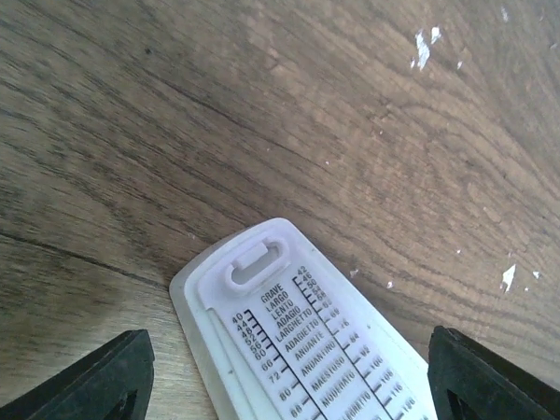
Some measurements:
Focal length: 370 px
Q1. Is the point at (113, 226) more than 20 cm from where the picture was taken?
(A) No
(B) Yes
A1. (A)

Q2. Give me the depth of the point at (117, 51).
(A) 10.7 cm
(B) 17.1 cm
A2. (A)

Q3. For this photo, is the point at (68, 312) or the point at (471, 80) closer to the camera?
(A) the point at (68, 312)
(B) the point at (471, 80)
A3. (A)

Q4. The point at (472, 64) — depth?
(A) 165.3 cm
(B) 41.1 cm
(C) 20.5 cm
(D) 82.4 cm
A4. (C)

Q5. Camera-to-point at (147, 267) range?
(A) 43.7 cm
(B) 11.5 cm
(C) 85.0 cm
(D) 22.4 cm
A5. (B)

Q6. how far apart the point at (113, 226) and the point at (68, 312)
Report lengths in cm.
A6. 2.7 cm

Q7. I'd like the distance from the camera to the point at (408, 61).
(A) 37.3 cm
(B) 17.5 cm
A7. (B)

